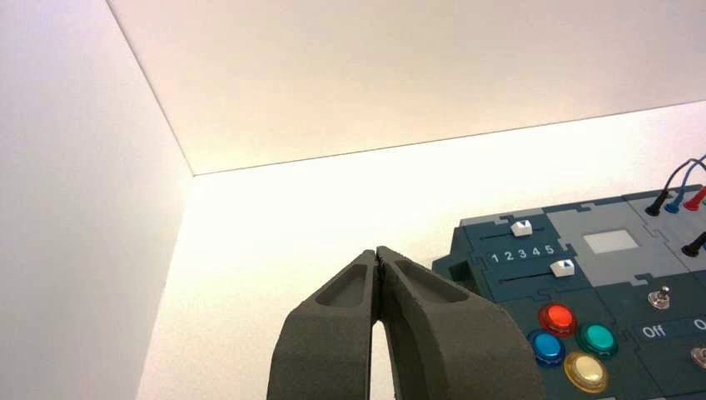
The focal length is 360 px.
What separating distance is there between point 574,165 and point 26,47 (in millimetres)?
728

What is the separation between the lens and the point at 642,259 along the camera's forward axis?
0.38 m

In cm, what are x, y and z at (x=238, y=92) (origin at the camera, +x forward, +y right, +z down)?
(57.4, -18.1, -17.4)

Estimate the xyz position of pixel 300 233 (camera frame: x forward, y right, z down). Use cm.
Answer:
(55.7, -8.0, 5.1)

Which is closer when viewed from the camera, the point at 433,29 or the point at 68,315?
the point at 68,315

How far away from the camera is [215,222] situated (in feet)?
1.95

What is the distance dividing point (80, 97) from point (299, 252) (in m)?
0.33

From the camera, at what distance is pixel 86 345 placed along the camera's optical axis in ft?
1.19

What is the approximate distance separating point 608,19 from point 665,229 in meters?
0.36

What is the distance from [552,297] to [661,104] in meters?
0.58

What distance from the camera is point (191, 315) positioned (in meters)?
0.48

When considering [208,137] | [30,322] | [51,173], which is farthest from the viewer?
[208,137]

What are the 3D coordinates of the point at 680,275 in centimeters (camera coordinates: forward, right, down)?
(36.0, 33.1, 7.6)

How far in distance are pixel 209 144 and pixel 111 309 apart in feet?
1.05

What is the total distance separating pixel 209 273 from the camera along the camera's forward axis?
0.52 metres

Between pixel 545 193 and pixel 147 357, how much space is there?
60.7 centimetres

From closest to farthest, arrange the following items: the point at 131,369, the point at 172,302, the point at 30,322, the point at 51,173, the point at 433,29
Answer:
the point at 30,322, the point at 51,173, the point at 131,369, the point at 172,302, the point at 433,29

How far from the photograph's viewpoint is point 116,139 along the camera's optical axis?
45.2 cm

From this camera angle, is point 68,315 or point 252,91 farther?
point 252,91

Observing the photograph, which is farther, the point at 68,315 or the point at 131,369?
the point at 131,369

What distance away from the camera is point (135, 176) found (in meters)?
0.49

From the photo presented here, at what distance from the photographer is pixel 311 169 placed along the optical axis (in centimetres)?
65.7

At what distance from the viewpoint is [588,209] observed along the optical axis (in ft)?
1.40
